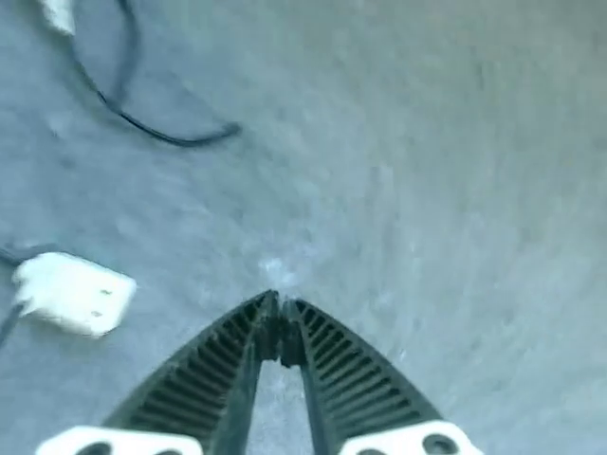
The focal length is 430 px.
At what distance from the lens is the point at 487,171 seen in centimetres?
28.1

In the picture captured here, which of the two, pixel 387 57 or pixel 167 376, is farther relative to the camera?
pixel 387 57

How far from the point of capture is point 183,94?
10.25 inches

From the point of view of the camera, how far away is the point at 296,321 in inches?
4.54

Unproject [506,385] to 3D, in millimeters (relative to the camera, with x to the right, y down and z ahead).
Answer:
(120, 98, 268)

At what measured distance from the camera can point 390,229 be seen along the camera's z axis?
0.269 metres

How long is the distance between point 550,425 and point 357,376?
0.242 m

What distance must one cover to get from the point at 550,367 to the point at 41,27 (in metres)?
0.376

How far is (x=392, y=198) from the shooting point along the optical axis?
0.888 feet

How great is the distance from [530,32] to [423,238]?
0.164m

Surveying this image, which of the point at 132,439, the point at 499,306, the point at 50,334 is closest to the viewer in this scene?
the point at 132,439

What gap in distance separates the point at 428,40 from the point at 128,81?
0.192 m

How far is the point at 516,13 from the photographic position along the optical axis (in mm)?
295

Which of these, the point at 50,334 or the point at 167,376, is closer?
the point at 167,376

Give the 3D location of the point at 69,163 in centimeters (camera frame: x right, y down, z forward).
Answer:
(-14.2, -3.7, 24.9)

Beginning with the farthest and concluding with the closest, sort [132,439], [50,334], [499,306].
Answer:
1. [499,306]
2. [50,334]
3. [132,439]

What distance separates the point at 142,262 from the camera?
24.9 cm

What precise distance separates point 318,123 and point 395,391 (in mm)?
206

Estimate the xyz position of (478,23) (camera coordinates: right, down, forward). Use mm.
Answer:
(111, -138, 290)

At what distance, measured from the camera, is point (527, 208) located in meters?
0.282

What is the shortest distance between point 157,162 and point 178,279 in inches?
2.77

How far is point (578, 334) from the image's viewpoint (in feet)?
0.911

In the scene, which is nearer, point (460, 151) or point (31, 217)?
point (31, 217)
